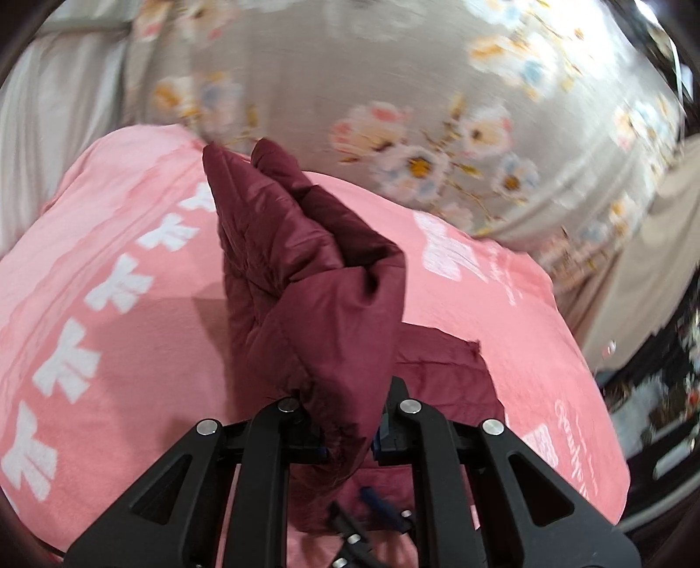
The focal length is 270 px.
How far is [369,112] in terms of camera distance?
0.55m

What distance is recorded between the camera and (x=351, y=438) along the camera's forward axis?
0.07 m

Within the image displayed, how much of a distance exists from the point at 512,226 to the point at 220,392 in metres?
0.90

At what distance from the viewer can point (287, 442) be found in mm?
67

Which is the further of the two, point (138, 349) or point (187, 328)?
point (187, 328)

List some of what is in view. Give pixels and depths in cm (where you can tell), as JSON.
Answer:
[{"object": "pink blanket", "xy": [109, 306]}, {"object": "grey floral curtain", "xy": [393, 88], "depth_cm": 49.9}]

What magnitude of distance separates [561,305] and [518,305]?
1.535 ft

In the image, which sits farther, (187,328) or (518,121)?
(518,121)

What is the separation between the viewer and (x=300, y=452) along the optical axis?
0.07 meters

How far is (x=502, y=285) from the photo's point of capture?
68.6 cm

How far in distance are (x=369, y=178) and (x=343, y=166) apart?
0.272 feet

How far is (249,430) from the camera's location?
0.07 meters

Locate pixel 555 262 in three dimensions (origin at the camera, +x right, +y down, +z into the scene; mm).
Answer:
(771, -79, 797)

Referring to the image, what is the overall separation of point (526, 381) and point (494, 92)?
679 millimetres

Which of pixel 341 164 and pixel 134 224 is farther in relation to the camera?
pixel 341 164

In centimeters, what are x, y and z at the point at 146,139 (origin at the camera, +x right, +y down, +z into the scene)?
(-52.3, -37.1, 47.0)

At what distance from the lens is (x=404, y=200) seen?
776 mm

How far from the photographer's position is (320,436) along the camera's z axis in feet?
0.23
